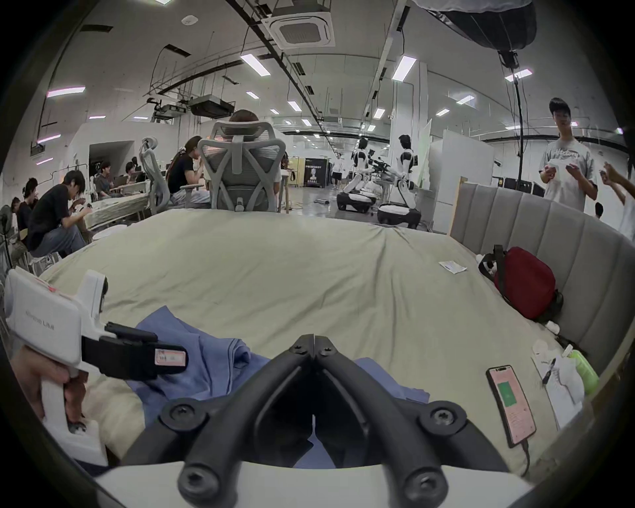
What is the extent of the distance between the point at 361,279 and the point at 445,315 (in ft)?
0.74

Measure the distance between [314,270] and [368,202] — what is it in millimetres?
3442

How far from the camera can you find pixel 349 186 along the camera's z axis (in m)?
3.66

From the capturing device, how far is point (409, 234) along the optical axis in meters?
0.90

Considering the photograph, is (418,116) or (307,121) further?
(307,121)

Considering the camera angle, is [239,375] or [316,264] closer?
[239,375]

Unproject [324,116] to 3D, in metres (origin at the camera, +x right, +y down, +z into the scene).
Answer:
(0.301, -5.561, 6.323)

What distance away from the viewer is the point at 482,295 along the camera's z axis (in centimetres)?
40.8

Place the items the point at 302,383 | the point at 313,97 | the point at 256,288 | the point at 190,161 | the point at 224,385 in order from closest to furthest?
the point at 302,383 < the point at 224,385 < the point at 256,288 < the point at 190,161 < the point at 313,97

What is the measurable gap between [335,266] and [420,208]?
3361 mm

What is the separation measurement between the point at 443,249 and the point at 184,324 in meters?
0.94

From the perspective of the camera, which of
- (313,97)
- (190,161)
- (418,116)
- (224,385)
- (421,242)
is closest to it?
(224,385)

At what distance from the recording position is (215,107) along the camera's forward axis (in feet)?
14.84

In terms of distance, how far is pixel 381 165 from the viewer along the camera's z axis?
8.380 feet

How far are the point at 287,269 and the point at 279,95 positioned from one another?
7.78 meters

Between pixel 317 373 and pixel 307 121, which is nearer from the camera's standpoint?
pixel 317 373

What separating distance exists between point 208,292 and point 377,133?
7.82 metres

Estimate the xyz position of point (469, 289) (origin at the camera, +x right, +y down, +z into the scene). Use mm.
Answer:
(457, 106, 440)

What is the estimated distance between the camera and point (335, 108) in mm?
6027

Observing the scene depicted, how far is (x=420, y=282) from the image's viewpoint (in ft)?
1.54

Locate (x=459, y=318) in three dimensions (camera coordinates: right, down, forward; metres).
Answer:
(0.322, 0.146, 0.333)

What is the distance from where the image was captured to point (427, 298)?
15.85 inches

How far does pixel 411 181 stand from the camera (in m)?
2.71
